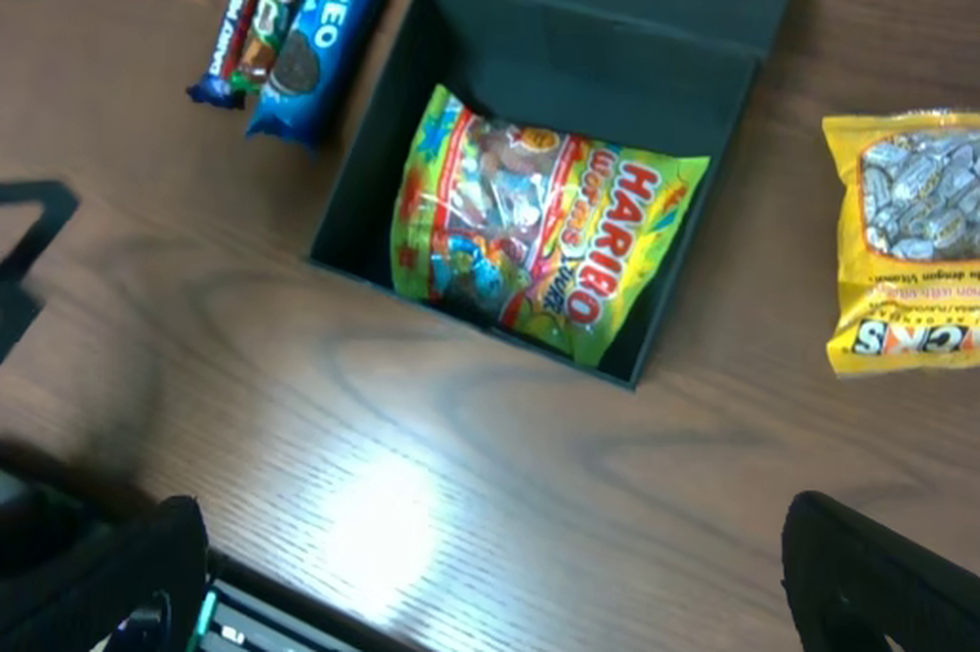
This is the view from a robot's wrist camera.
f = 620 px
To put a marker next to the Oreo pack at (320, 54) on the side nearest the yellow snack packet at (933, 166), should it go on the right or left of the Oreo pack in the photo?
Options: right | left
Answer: right
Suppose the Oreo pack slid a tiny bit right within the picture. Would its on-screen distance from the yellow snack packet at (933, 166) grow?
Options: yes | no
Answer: no
